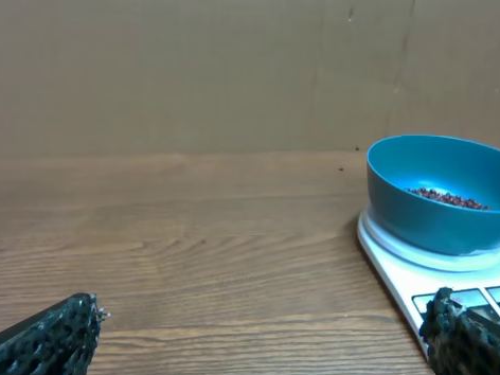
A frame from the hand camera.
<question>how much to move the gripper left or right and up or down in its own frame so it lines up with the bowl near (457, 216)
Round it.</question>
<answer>The gripper should go 6 inches right and 3 inches down.</answer>
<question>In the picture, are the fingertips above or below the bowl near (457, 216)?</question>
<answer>The fingertips appear below the bowl near (457, 216) in the picture.</answer>
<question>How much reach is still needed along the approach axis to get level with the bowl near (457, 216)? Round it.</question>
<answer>The bowl near (457, 216) is 7 inches ahead.</answer>
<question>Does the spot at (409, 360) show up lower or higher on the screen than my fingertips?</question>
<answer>The spot at (409, 360) is lower in the 2D image.</answer>
